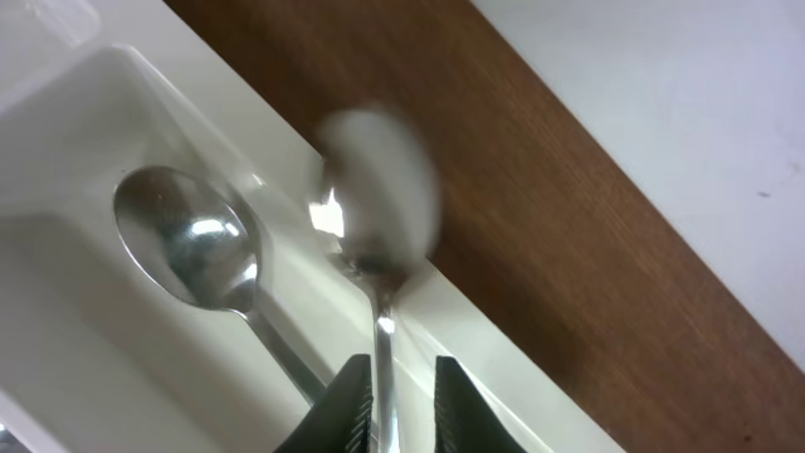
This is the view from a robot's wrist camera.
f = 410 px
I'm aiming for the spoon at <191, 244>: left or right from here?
Left, as far as I can tell.
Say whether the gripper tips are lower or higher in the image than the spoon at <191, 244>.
In the image, the gripper tips appear lower than the spoon at <191, 244>.
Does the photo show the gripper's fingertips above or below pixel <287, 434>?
In the photo, the gripper's fingertips are above pixel <287, 434>.
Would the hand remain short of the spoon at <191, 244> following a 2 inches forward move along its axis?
Yep
